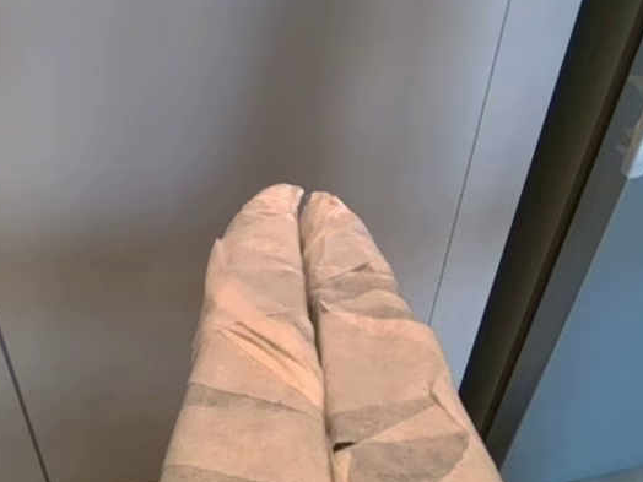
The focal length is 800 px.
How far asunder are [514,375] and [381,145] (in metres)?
0.397

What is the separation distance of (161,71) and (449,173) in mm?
309

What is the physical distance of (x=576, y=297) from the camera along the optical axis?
853 mm

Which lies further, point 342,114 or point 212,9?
point 342,114

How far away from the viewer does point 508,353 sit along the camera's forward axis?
3.279 ft

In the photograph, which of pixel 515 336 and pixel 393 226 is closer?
pixel 393 226

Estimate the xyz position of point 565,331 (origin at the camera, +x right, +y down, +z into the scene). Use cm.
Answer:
(24.9, 9.5, 89.2)

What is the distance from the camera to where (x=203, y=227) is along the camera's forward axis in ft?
2.402

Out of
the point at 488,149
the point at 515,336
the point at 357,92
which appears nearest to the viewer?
the point at 357,92

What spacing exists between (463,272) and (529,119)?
200 millimetres

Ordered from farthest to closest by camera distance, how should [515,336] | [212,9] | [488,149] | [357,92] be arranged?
[515,336] → [488,149] → [357,92] → [212,9]

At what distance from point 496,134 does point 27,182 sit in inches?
16.66

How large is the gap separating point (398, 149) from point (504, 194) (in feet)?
0.491

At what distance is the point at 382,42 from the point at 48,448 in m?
0.581

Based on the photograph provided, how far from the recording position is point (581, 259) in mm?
828

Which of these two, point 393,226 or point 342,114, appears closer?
point 342,114

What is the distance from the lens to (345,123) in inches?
27.75

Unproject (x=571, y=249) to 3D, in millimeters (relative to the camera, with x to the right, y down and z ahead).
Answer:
(240, 8, 841)

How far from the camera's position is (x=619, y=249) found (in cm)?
81.8

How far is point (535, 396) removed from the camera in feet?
3.208

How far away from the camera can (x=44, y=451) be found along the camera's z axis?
2.937 feet

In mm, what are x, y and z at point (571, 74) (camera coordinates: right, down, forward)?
(223, -154, 784)

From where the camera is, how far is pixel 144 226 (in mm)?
708
